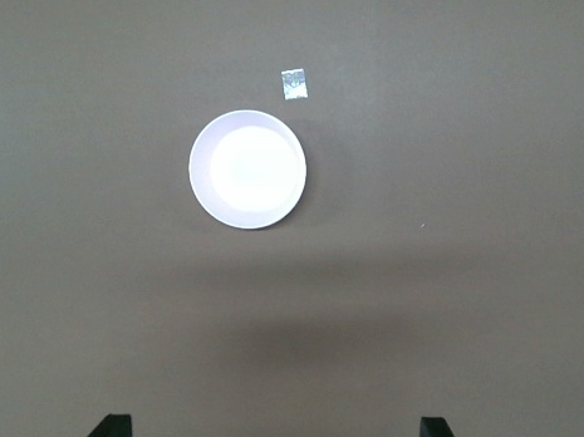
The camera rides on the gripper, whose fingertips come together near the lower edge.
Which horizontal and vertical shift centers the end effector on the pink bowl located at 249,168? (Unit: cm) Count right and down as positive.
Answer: (-5.6, -10.9)
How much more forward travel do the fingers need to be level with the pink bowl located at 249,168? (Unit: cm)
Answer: 38.3
